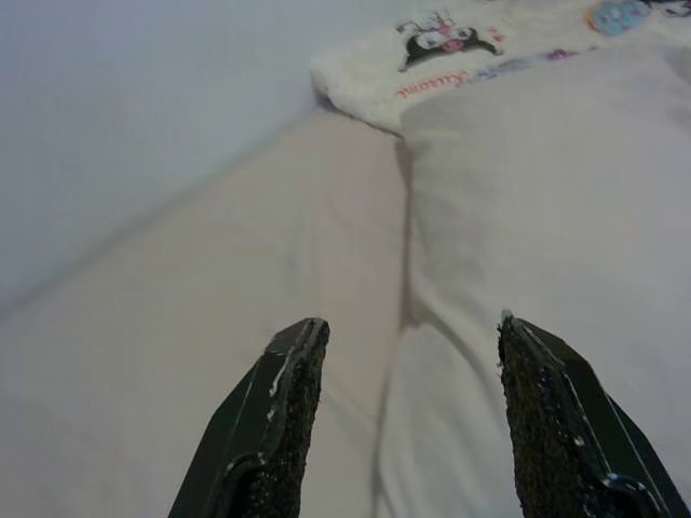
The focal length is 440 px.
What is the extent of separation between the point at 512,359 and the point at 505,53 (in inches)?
36.34

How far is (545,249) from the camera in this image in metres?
0.372

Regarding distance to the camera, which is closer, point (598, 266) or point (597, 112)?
point (598, 266)

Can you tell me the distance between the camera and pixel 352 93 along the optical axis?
0.900 metres

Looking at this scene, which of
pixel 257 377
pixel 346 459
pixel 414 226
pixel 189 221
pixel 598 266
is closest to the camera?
pixel 257 377

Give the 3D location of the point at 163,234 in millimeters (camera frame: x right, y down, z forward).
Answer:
(-347, -45, 818)

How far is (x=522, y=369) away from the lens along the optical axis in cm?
9.6

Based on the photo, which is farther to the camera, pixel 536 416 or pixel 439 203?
pixel 439 203

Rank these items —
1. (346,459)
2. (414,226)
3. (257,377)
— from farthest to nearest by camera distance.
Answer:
(414,226) > (346,459) > (257,377)

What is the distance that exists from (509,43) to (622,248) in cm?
70.2

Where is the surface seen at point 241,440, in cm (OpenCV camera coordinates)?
(-1.7, 2.9, 6.9)

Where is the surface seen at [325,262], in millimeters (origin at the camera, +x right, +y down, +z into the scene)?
(-35, 6, 645)

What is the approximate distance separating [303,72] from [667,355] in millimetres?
841

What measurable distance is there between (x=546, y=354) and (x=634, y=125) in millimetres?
454

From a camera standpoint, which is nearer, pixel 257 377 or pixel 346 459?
pixel 257 377

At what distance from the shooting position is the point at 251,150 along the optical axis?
91.7cm

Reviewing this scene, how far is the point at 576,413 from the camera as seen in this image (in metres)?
0.073

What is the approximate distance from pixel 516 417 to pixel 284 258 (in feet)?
1.959

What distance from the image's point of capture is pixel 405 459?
1.174 feet

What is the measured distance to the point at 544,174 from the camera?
422 mm

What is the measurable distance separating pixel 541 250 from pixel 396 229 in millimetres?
300

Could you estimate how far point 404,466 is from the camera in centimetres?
35.5

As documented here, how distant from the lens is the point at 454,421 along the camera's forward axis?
0.341 metres
